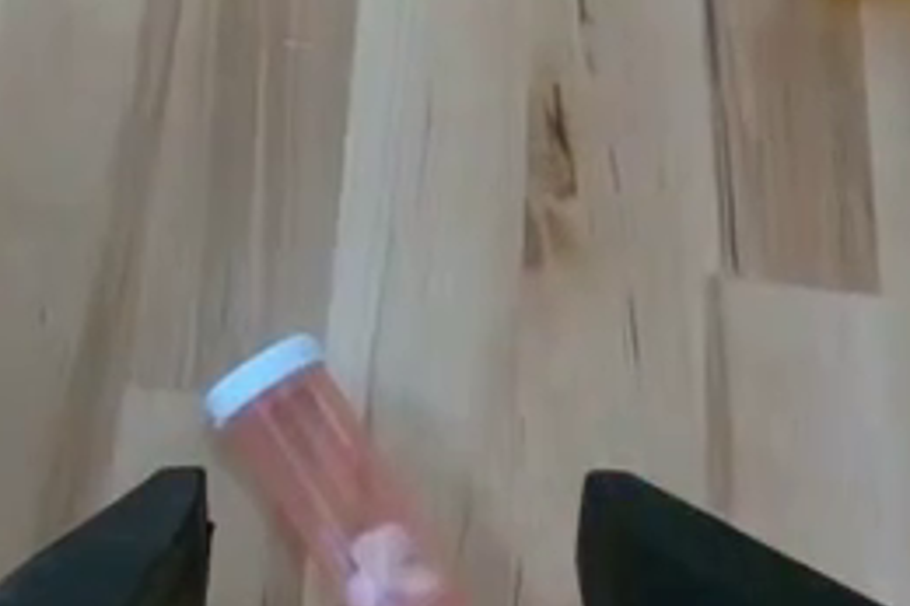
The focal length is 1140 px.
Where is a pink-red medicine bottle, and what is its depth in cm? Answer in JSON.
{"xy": [323, 478], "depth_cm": 24.5}
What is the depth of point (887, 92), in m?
0.286
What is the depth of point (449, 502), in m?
0.247
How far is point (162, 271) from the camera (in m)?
0.258
